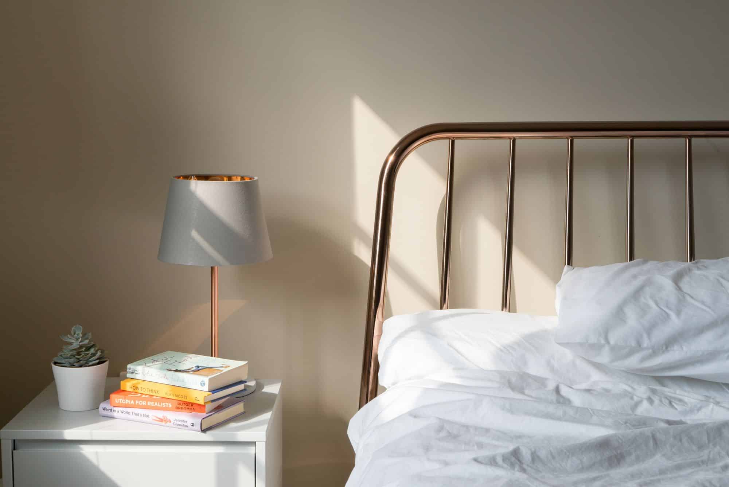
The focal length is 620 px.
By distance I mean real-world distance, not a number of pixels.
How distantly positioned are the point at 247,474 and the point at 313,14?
1.14 metres

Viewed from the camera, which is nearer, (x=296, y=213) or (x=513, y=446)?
(x=513, y=446)

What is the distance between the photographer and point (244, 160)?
1662 mm

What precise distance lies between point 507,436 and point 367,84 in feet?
3.35

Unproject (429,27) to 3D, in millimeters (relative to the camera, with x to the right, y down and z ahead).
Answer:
(172, -569, 1631)

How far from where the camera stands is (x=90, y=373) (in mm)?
1350

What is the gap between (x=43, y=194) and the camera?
5.40 feet

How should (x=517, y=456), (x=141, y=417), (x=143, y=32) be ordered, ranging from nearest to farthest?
(x=517, y=456), (x=141, y=417), (x=143, y=32)

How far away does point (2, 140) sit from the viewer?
1.62 m

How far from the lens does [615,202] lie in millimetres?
1686

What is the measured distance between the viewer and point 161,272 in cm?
169

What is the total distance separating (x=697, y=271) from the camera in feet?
4.18

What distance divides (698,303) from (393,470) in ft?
2.28

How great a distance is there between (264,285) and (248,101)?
0.50m

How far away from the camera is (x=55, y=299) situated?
168 cm

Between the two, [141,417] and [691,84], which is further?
[691,84]

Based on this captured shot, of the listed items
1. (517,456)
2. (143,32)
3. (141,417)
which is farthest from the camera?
(143,32)

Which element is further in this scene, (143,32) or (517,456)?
(143,32)

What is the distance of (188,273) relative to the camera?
169 centimetres

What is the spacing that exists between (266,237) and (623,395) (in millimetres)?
828

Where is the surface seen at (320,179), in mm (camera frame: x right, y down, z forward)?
(-118, -173, 1676)

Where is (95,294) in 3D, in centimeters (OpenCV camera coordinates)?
(-73, 14, 168)

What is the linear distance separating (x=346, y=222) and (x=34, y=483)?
94 cm
